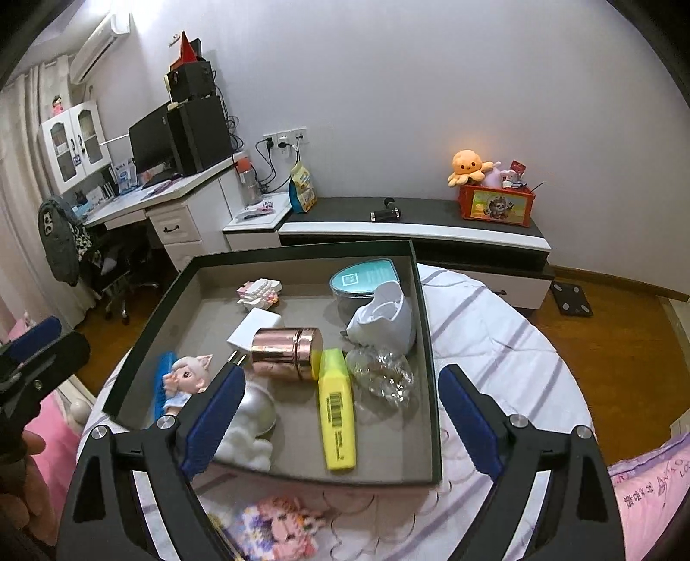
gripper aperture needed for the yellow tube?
around 2.5 centimetres

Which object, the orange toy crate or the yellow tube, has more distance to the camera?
the orange toy crate

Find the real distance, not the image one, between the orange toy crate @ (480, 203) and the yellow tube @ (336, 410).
around 106.2 centimetres

